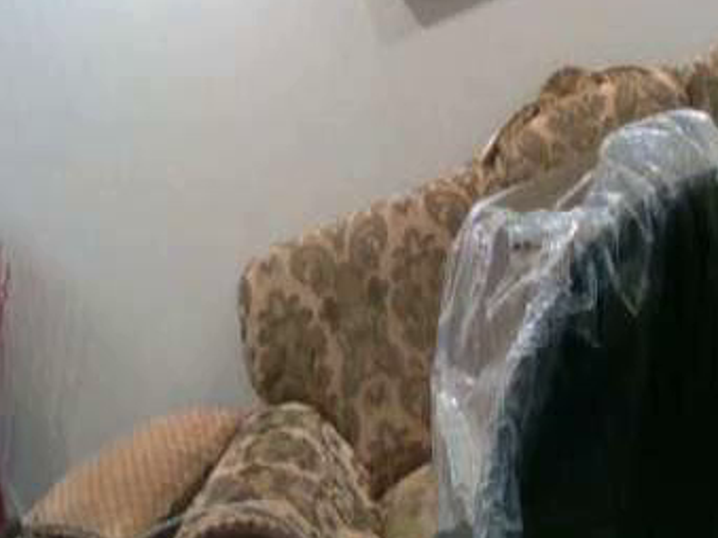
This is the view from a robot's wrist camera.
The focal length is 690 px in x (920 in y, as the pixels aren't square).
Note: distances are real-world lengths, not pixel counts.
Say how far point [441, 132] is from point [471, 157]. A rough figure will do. 0.1m
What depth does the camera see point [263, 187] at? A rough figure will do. 2.1m
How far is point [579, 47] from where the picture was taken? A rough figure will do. 2.1m
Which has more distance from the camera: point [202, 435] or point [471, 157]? point [471, 157]
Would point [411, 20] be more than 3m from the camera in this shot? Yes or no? no
